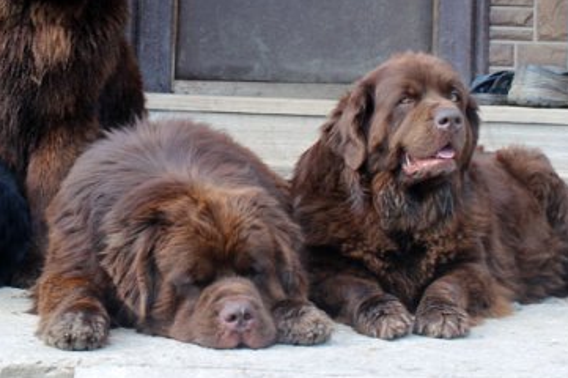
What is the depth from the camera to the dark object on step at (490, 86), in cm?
682.8
